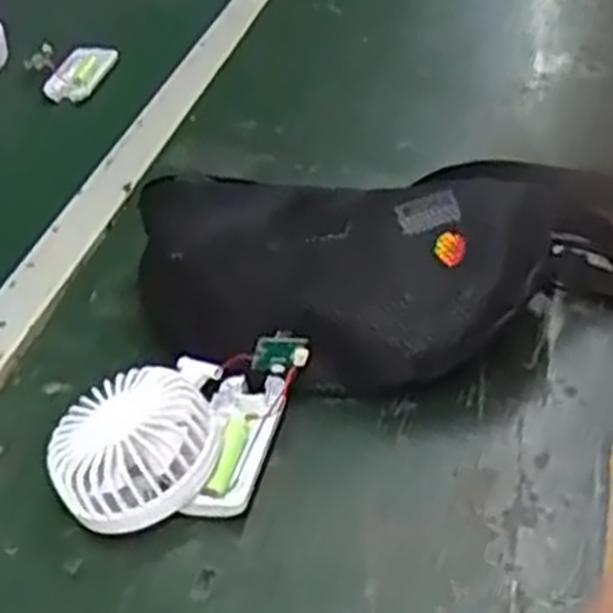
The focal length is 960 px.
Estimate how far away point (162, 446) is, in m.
0.503
